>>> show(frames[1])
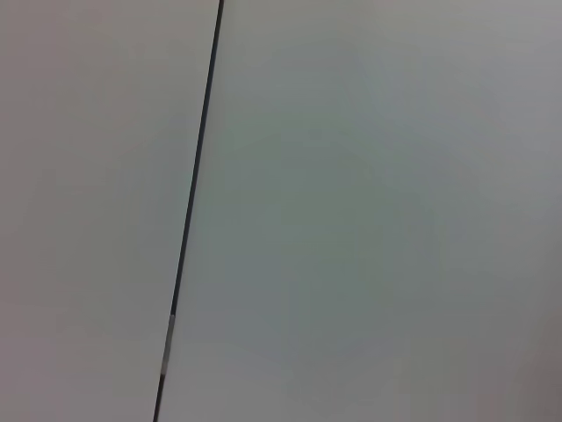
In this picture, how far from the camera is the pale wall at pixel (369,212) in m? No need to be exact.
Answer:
I'd estimate 0.46 meters.
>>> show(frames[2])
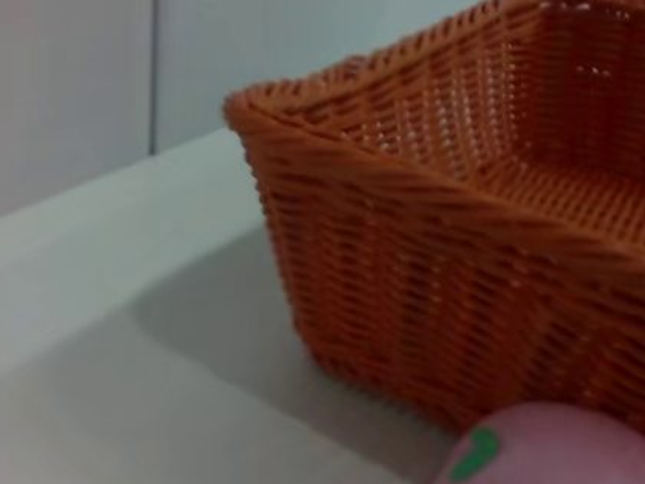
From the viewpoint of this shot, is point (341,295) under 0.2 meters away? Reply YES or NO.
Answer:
NO
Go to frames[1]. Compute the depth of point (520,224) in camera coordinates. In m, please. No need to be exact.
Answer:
It's about 0.50 meters away.
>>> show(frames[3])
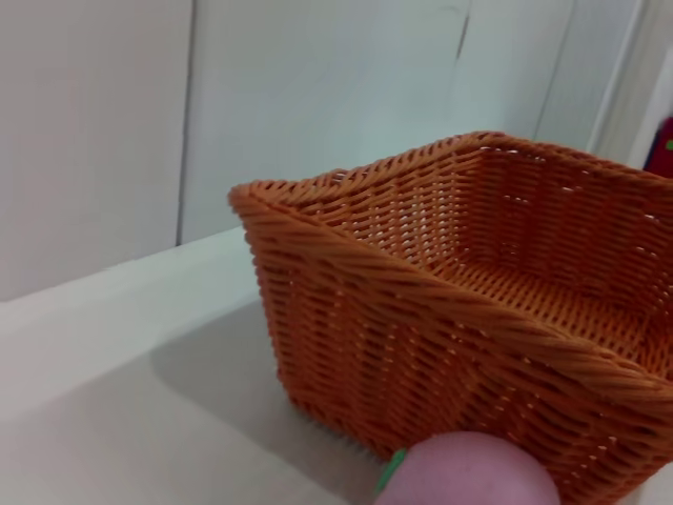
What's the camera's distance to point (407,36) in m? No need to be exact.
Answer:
Its depth is about 0.68 meters.
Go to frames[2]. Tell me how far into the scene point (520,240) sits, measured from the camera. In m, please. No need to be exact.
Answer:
Maybe 0.30 meters.
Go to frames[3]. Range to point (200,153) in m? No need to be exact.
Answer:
0.52 meters, roughly.
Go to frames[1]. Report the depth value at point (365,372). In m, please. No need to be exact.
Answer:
That's 0.46 meters.
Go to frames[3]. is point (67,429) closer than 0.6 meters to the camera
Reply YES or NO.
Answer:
YES
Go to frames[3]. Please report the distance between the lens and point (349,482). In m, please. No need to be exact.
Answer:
It's 0.33 meters away.
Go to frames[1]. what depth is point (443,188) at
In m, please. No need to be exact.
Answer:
Estimated at 0.48 meters.
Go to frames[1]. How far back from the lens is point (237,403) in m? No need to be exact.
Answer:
It's 0.43 meters away.
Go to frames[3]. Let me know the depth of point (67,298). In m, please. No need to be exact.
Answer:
I'd say 0.44 meters.
